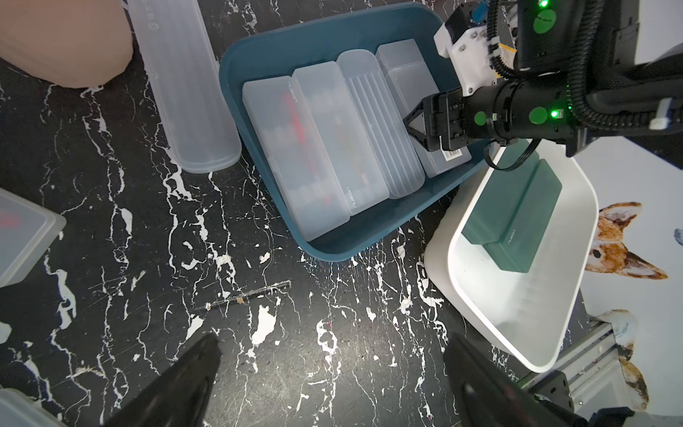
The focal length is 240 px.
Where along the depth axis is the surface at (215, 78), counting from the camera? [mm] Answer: The surface at (215, 78) sits about 288 mm away.
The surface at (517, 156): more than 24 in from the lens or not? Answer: No
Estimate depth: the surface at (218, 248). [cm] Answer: That's 28.0 cm.
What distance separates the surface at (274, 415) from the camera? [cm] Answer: It's 28.2 cm away.
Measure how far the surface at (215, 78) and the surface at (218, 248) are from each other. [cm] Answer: Roughly 19.1 cm in a straight line.
